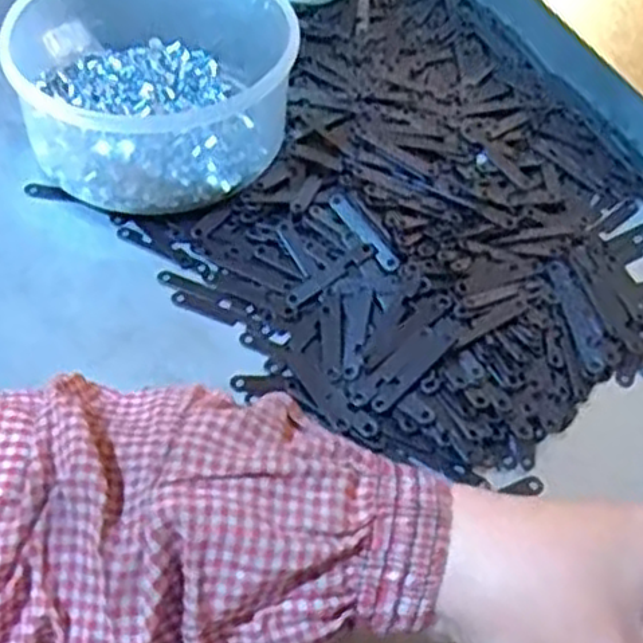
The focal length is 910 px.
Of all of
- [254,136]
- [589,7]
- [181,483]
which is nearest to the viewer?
[181,483]

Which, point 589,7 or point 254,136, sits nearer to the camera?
point 254,136

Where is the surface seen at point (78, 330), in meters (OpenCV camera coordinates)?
(-0.115, 0.004, 0.420)

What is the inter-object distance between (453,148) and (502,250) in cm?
7.4

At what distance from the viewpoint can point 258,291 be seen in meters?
0.447

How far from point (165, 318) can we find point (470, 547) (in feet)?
0.659

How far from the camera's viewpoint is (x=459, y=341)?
0.432 m

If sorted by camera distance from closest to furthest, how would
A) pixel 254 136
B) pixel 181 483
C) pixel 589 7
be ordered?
pixel 181 483 < pixel 254 136 < pixel 589 7

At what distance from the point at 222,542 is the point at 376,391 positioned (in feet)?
0.530

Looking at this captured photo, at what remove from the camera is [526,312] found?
454 mm

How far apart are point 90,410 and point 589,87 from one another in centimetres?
40.5

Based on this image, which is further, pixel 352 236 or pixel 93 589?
pixel 352 236

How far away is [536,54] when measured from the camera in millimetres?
600

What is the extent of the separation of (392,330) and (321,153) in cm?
11.9

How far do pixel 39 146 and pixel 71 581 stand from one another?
262mm

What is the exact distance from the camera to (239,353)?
0.425 metres

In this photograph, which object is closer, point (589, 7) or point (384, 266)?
point (384, 266)

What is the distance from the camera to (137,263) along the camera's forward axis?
1.475 ft

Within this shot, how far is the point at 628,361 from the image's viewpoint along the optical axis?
0.463 metres

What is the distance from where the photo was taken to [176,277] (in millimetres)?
450

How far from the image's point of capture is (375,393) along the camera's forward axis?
1.362ft

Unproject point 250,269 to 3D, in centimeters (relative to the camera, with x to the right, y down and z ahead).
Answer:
(-3.6, -2.6, 45.5)

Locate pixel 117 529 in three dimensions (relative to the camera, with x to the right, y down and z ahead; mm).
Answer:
(-64, 65, 278)
